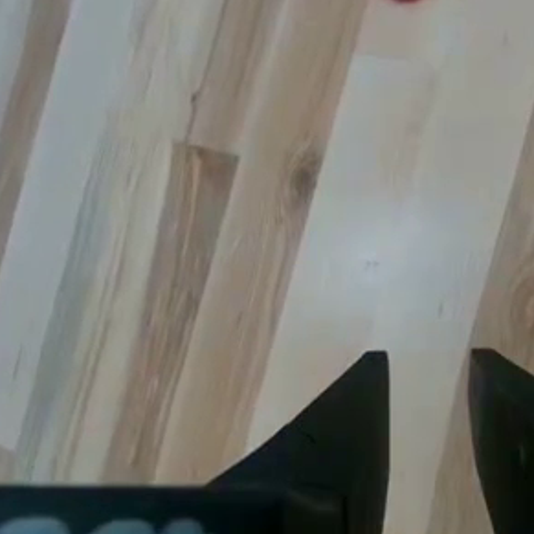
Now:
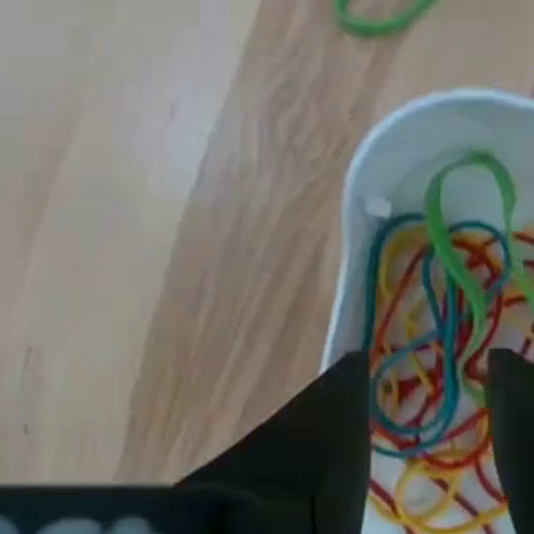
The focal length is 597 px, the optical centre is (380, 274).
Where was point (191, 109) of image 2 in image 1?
[457, 304]
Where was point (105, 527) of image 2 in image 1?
on the gripper
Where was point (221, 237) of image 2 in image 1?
hidden
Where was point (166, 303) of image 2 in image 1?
[448, 456]
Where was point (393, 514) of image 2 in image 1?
out of view
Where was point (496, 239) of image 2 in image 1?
out of view
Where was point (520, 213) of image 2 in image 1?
out of view
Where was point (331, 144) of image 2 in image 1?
out of view
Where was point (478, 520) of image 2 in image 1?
out of view
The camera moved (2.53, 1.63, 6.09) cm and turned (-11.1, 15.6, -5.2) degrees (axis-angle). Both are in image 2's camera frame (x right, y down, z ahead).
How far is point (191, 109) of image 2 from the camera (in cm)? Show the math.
In image 1: (457, 304)
Lens distortion: small
Without the rotation = (457, 304) rotated by (11.1, -15.6, 5.2) degrees = (295, 187)
Parallax in x = 295 - 191 = 104 px
Pixels from centre = 295 - 380 = -85 px
Depth = (focal length * move right - pixels from centre * move ahead) / parallax = (597 * 2.53 - (-85) * 6.09) / 104 = (1510.41 - (-517.65)) / 104 = 2028.06 / 104 = 19.5 cm
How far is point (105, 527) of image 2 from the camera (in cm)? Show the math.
In image 1: it moves with the camera, so can't triangulate
Estimated depth ≈ 3.4 cm
